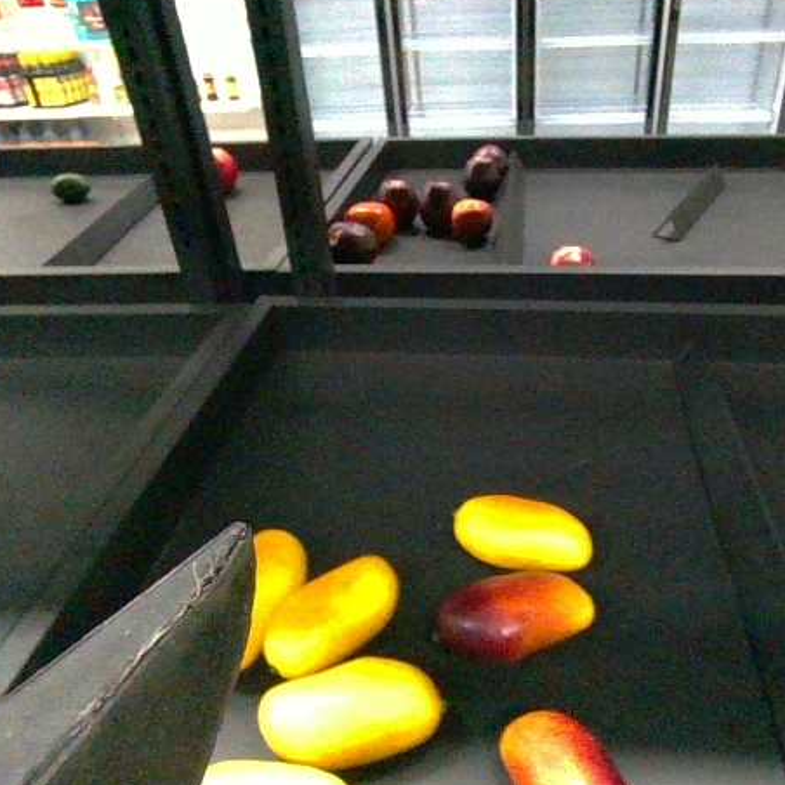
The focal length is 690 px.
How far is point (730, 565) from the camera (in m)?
0.595
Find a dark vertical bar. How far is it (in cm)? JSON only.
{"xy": [136, 0], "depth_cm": 70.6}
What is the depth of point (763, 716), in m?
0.482
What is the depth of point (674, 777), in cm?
44.8
